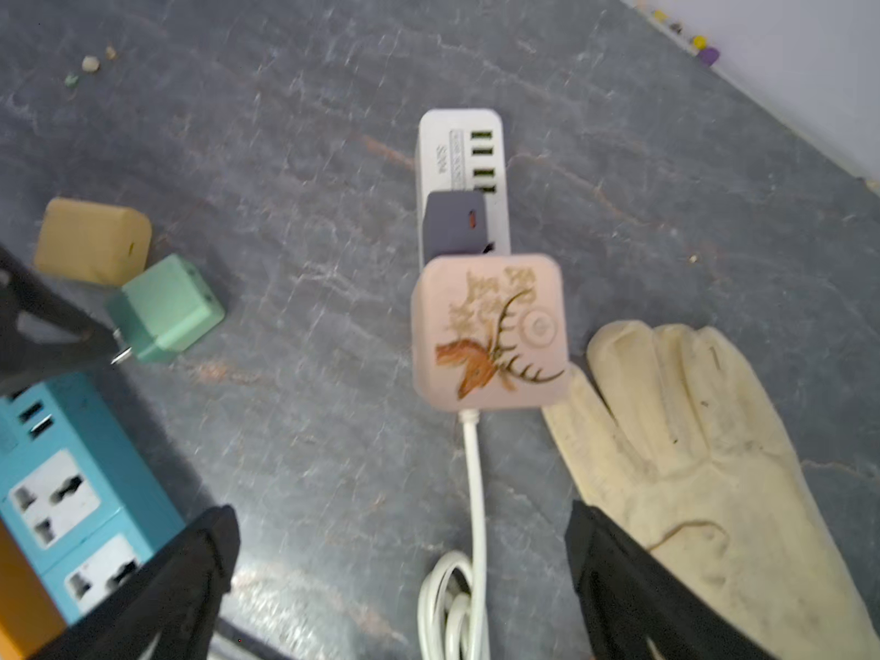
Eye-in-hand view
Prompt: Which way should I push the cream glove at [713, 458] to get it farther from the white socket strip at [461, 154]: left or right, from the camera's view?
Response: right

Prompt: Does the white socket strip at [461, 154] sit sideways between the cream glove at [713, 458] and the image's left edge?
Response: yes

